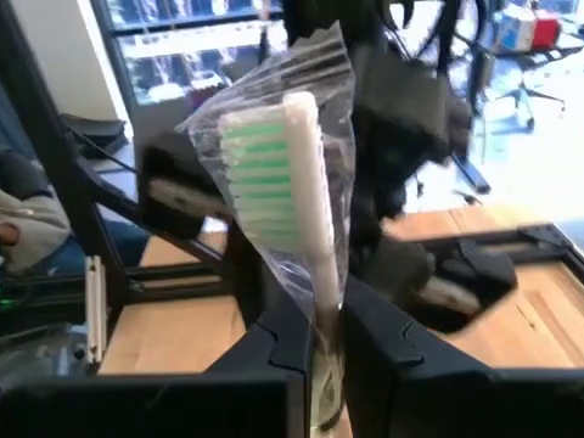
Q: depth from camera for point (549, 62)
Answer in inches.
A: 124.2 in
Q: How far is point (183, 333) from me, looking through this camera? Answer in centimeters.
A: 59.4 cm
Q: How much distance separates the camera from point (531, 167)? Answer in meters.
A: 2.590 m
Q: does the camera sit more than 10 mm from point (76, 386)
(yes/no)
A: yes
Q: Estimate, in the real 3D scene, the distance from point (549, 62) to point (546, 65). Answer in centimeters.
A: 10.8 cm
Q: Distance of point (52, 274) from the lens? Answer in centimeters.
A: 69.9 cm
